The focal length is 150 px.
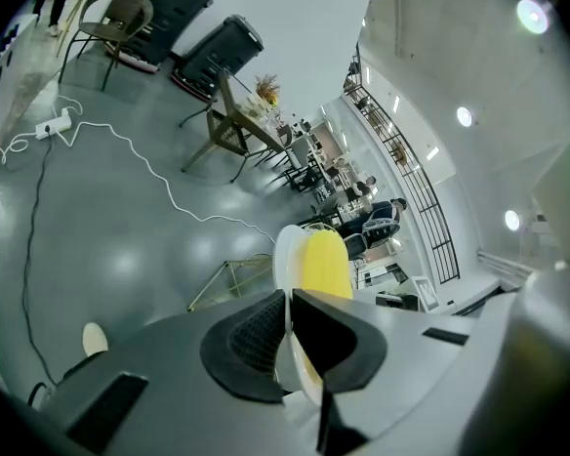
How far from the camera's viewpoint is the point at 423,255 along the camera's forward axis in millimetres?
3688

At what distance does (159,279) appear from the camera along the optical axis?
0.624 meters

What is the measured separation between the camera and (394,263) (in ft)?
18.549

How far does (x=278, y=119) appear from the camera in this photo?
37.21 inches

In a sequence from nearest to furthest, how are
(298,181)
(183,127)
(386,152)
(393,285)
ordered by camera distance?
(183,127) → (298,181) → (386,152) → (393,285)

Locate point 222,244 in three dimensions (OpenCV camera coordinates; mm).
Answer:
(-478, 130, 1076)

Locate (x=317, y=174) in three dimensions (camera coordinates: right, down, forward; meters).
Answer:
(0.724, -1.186, 3.092)

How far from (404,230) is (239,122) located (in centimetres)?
569.3

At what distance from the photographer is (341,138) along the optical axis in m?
5.016

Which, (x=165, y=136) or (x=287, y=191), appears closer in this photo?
(x=165, y=136)

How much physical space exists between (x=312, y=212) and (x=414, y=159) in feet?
13.631

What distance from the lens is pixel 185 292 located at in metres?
0.720

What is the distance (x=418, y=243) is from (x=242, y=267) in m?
5.269

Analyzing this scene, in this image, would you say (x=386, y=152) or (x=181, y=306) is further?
(x=386, y=152)

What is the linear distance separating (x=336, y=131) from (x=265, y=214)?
543.6 centimetres

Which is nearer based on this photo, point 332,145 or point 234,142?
point 234,142

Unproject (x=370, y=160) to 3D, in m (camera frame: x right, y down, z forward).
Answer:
(2.946, -2.296, 4.363)

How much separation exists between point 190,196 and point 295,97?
10.203 feet

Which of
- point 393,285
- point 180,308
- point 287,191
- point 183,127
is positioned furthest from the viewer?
point 393,285

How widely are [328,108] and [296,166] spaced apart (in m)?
4.872

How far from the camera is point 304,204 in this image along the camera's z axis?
11.030 ft

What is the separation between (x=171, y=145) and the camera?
0.902 metres

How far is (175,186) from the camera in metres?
0.871
